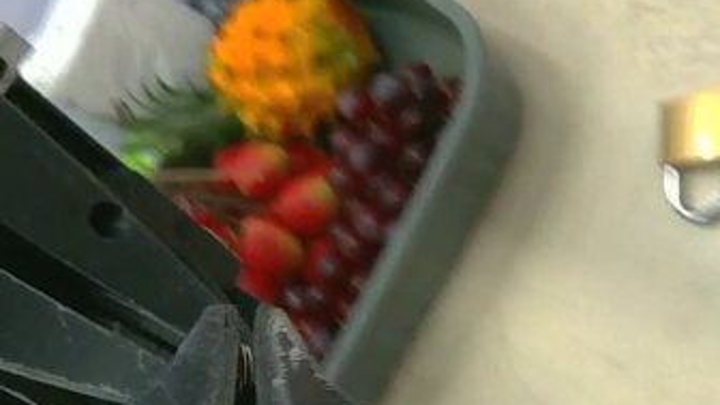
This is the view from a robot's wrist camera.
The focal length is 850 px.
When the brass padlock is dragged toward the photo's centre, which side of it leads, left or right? left
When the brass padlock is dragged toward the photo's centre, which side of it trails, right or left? right
